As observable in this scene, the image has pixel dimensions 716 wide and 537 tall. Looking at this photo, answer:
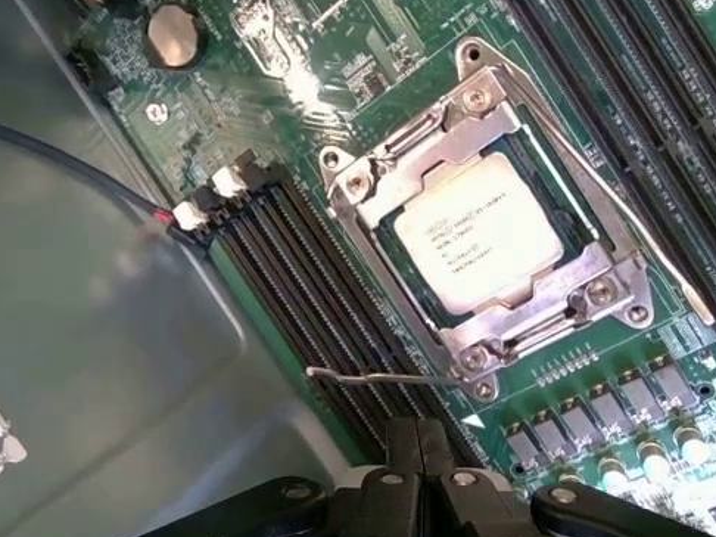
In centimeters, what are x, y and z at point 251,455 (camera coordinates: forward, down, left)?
(19.3, 6.2, 3.6)

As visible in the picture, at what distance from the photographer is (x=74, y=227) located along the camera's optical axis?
182 mm

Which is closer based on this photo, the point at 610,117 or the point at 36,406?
the point at 36,406

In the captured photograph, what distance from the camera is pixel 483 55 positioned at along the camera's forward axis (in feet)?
0.576

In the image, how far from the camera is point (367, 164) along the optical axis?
0.624 feet

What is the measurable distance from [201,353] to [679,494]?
168mm

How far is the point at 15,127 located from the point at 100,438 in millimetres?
103

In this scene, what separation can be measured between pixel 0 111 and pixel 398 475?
0.164 metres

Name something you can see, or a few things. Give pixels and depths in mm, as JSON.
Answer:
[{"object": "green motherboard", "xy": [341, 8], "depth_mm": 187}, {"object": "metal retention bracket", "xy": [592, 294], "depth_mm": 176}, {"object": "cpu", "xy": [478, 232], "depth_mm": 181}, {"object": "thin socket lever", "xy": [371, 376], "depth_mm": 210}]

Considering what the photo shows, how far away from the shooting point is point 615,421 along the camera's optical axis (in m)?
0.184

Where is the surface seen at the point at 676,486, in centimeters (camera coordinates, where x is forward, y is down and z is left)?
(18.8, 7.2, -10.6)

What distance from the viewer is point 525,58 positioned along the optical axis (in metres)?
0.172

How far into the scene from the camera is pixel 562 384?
19.2 centimetres

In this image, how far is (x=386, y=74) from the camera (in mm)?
187

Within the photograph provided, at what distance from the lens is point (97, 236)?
0.617ft

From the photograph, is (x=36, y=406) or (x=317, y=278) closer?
(x=36, y=406)

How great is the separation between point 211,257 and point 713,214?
17.0 cm

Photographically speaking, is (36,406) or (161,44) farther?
(161,44)
